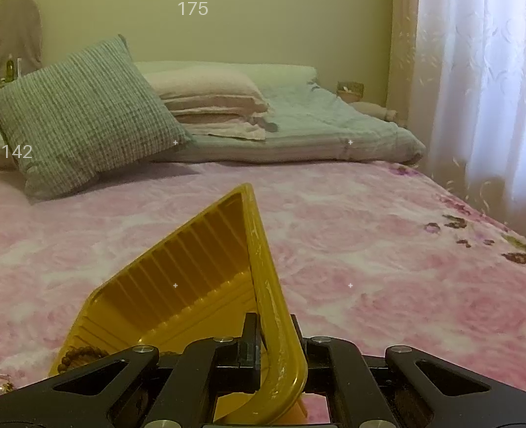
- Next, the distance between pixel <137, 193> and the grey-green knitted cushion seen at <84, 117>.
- 21.2 cm
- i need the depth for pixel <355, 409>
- 5.9 cm
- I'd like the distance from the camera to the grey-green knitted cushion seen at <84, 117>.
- 70.8 cm
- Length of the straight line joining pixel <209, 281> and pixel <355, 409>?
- 29.3 cm
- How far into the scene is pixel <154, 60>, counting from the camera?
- 189.8 cm
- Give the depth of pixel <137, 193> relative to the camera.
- 72.6 cm
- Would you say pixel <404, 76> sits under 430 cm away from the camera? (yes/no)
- Yes
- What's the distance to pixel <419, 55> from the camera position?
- 167.6 cm
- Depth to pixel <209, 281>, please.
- 34.3 cm
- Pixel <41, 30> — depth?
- 166.6 cm
